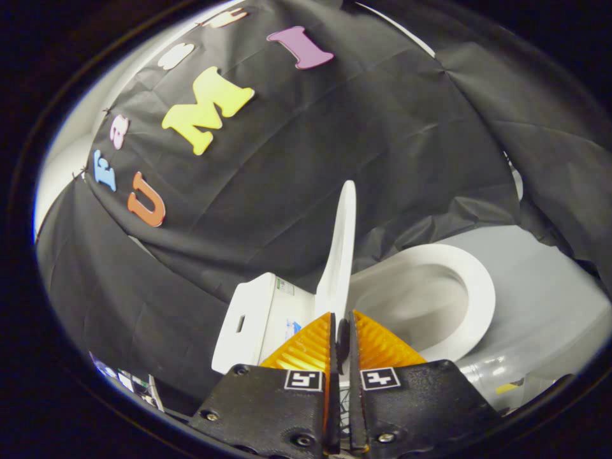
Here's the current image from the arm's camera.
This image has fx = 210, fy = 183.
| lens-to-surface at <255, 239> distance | 45.4in |
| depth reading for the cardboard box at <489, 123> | not in this picture |
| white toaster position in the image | white toaster not visible |
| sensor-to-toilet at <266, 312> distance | 19.2in |
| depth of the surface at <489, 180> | 24.6in |
